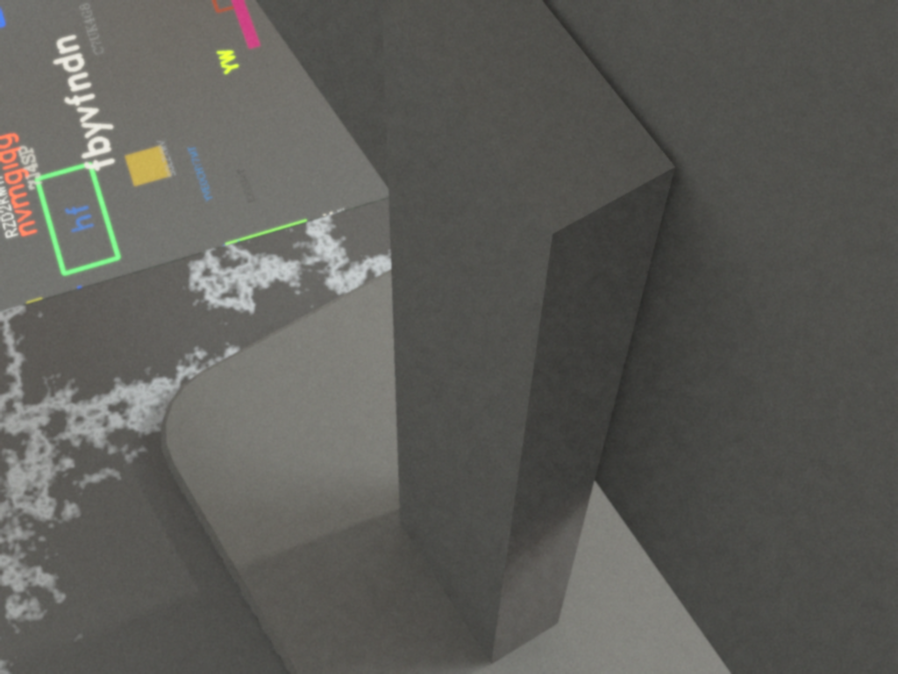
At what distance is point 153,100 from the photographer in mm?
1479

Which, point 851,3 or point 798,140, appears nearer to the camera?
point 851,3

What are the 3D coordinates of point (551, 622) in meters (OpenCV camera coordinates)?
(0.032, 0.089, 0.518)

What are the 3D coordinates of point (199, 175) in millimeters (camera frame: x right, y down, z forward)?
(-217, -141, 1445)

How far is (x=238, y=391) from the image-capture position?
21.96 inches

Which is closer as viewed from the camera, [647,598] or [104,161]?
[647,598]

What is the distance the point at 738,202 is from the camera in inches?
10.66

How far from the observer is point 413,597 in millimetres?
527

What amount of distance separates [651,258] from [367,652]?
246 millimetres

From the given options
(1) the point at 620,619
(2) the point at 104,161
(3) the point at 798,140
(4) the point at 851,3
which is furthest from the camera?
(2) the point at 104,161

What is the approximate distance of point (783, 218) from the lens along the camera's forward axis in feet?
0.85

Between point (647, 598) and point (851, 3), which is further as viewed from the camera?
point (647, 598)

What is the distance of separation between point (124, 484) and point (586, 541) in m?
0.15

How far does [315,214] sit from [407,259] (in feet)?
3.52

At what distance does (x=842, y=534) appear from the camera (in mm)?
299

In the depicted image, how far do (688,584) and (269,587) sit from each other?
0.18 m

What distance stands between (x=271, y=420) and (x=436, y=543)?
0.275 feet

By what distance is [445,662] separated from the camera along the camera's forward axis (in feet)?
1.70

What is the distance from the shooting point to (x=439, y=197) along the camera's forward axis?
1.058 ft

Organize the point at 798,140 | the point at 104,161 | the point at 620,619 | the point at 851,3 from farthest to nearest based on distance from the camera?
the point at 104,161, the point at 620,619, the point at 798,140, the point at 851,3

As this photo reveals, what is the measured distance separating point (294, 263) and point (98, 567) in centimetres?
12.8

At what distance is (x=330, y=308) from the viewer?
0.57 metres

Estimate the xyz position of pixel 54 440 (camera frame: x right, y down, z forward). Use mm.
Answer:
(-133, 35, 560)
